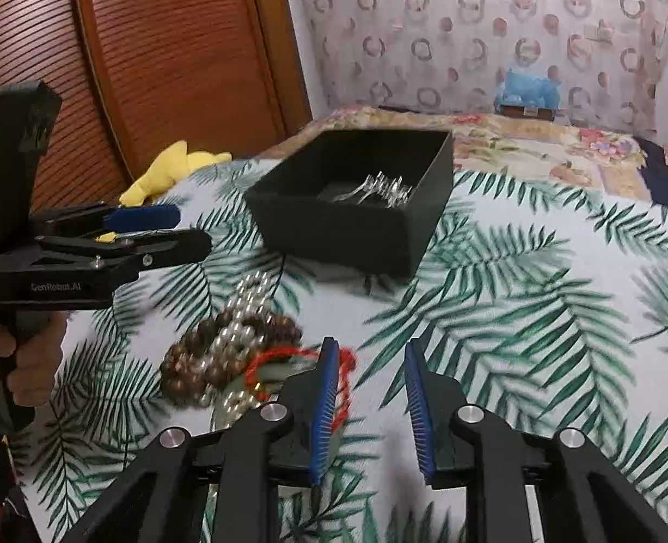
[INFO] the floral cover located at column 526, row 139 vs the yellow plush toy located at column 165, row 168 nearer: the yellow plush toy
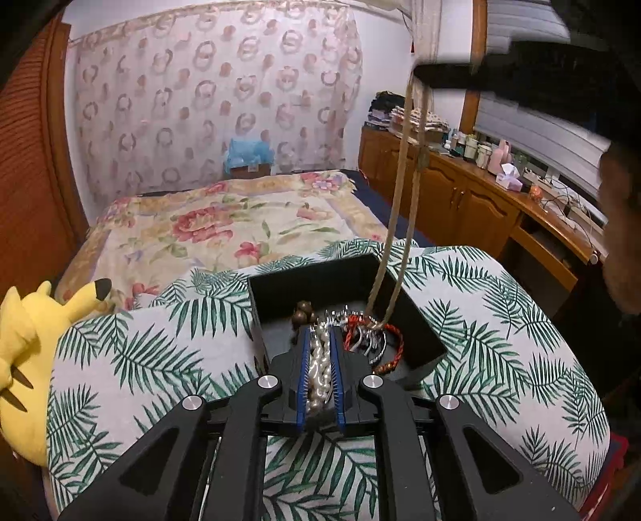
[INFO] the palm-leaf print cushion located at column 160, row 356 vs the surface at column 256, row 266 nearer: the palm-leaf print cushion located at column 160, row 356
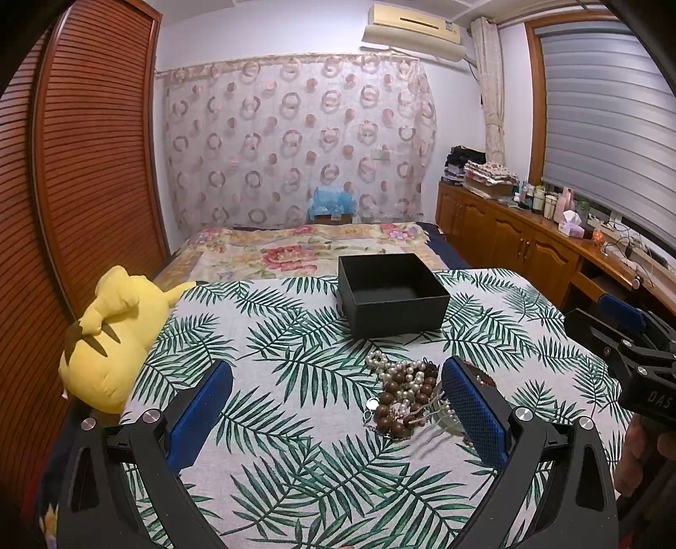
[INFO] the surface at column 260, row 123 vs the surface at column 352, row 194 nearer: the surface at column 260, row 123
